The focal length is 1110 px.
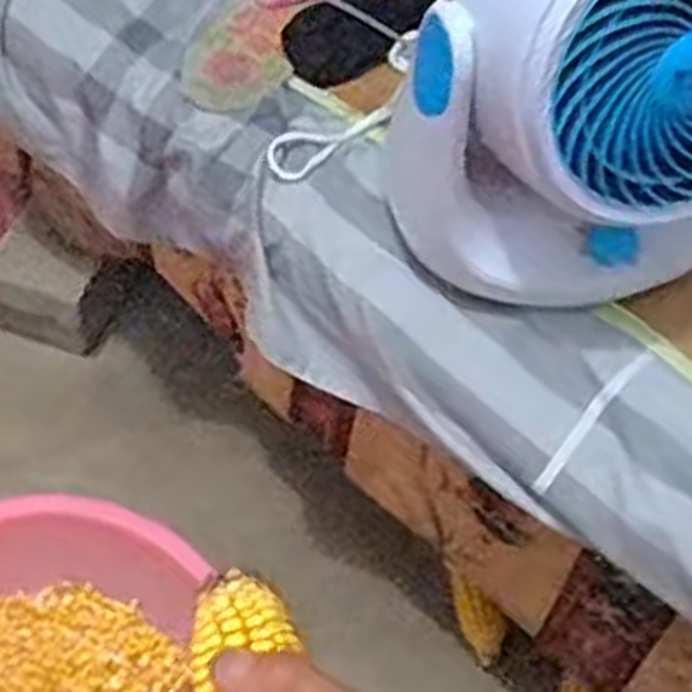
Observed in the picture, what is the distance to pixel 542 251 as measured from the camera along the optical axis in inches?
28.36

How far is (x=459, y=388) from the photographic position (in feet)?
2.36

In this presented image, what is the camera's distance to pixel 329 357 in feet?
2.55

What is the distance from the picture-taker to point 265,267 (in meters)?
0.79

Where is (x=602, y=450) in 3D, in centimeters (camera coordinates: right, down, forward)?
(15.3, 6.3, 69.5)

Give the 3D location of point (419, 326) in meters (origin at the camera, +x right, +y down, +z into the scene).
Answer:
(0.047, -0.013, 0.734)

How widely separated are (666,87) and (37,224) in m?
0.67

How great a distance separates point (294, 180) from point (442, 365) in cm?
17.5

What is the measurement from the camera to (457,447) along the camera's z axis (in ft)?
2.40

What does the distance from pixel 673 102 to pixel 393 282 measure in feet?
0.71

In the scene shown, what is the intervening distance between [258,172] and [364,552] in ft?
1.36

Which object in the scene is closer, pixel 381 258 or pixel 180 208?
pixel 381 258

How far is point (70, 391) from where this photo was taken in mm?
1118

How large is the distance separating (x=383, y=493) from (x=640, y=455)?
23.3 centimetres

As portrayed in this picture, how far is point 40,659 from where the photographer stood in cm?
94.1

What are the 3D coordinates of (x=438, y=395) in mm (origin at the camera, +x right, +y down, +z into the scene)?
(58, 31, 729)

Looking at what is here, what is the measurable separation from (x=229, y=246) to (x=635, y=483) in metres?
0.32

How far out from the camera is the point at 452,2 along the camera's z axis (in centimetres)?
63.6

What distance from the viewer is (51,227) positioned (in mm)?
1075
